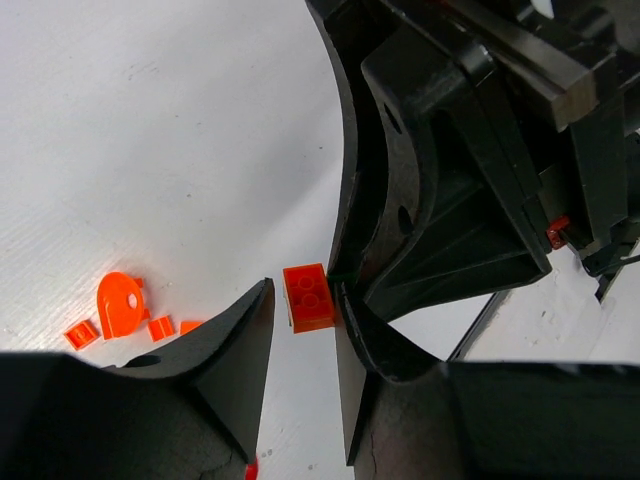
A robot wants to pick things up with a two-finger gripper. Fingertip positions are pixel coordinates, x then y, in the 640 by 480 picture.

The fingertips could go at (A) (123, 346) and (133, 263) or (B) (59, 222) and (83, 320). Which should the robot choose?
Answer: A

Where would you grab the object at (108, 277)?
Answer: [[111, 246], [145, 356]]

